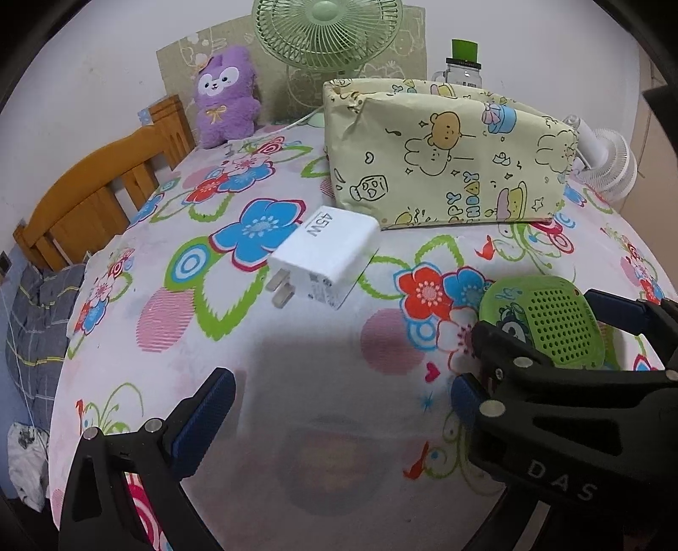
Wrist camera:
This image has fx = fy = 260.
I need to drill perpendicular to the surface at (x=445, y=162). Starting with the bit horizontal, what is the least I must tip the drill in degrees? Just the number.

7

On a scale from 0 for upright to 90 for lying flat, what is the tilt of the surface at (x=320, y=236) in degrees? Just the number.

87

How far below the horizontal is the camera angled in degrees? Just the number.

47

